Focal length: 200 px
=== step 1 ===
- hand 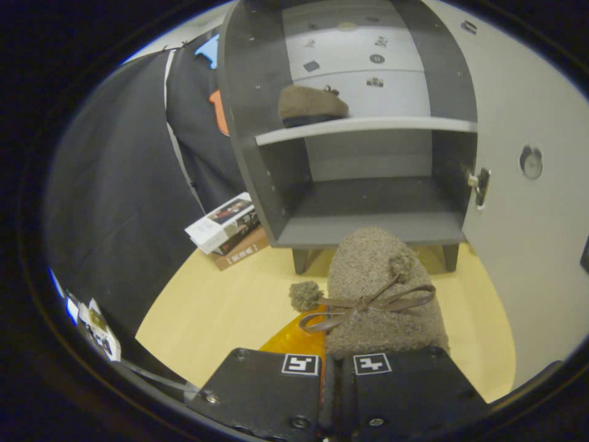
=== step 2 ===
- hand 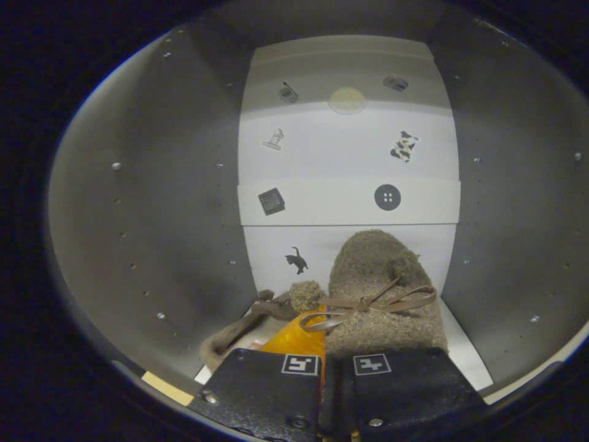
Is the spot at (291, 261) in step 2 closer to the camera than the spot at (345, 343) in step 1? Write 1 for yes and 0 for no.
0
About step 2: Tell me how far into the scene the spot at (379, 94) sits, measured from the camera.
~0.222 m
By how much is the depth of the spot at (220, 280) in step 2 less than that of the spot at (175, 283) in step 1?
0.256 m
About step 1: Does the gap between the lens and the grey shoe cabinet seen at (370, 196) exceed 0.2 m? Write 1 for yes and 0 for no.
1
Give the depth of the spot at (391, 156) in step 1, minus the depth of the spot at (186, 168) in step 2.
0.251 m
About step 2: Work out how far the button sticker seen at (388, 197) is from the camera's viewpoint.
~0.251 m
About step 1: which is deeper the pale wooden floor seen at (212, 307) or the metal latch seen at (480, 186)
the pale wooden floor
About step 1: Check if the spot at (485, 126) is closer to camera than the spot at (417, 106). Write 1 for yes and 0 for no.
1
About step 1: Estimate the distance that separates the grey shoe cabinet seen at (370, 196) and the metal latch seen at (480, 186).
~0.257 m
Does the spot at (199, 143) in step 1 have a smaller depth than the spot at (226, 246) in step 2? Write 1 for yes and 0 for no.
0
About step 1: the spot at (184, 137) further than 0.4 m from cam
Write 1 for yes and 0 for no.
1
